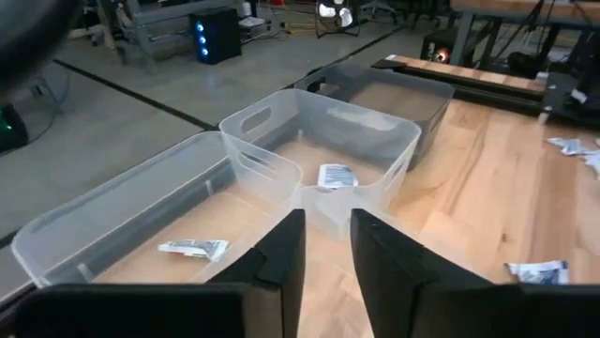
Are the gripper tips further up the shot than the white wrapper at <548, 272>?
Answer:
yes
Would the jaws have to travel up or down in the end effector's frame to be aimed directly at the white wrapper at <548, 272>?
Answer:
down
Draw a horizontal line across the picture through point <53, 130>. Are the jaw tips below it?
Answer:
yes
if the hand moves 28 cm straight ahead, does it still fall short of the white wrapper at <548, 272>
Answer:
no
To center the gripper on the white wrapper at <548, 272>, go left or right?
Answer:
right
